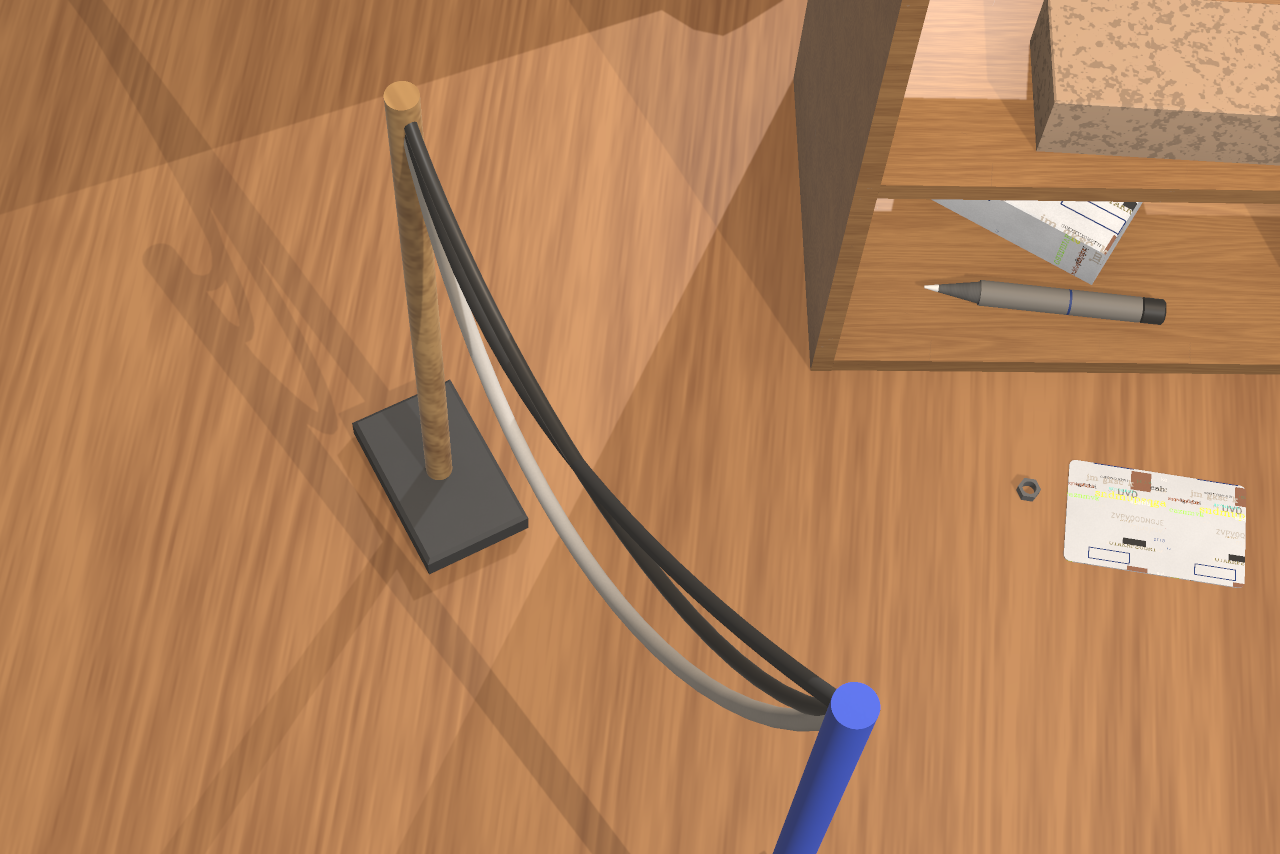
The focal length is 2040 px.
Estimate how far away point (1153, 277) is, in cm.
102.9
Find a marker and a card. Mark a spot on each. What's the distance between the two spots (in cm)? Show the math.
Marker: at (1058, 301), depth ≈ 100.6 cm
Card: at (1155, 524), depth ≈ 97.7 cm
Offset in the image plane ≈ 11.6 cm
Depth offset = 100.6 − 97.7 = 2.9 cm
Total distance = √(offset in the image plane² + depth offset²) = √(11.6² + 2.9²) = 12.0 cm
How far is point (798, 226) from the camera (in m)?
1.046
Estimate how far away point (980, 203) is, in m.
1.023
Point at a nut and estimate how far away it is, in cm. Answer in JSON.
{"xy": [1032, 485], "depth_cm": 98.2}
